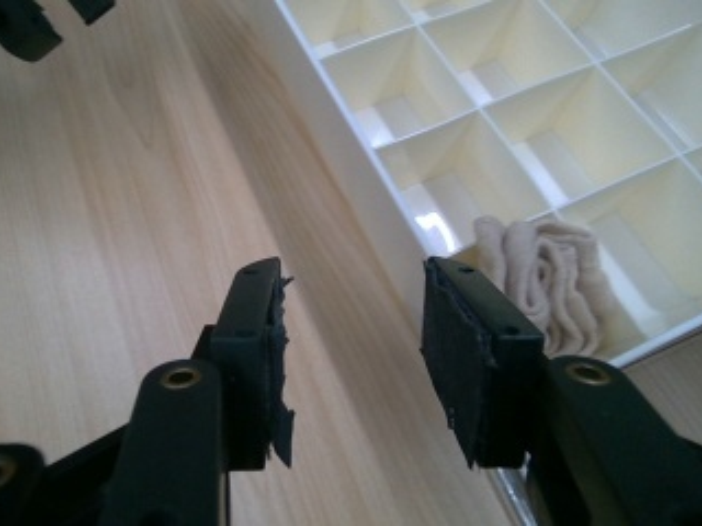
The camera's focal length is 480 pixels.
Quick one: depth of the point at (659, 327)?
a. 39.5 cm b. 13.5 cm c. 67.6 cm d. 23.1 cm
d
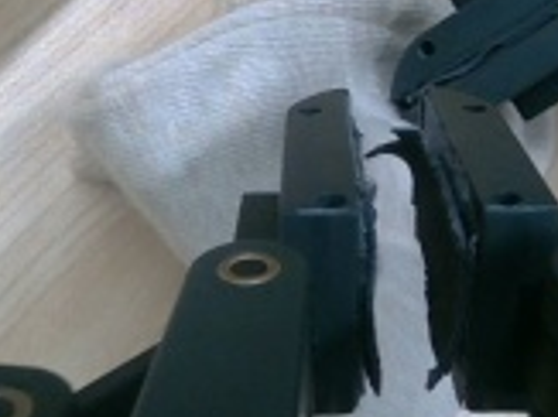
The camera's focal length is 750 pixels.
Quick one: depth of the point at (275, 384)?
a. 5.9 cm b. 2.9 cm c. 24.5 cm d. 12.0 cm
a
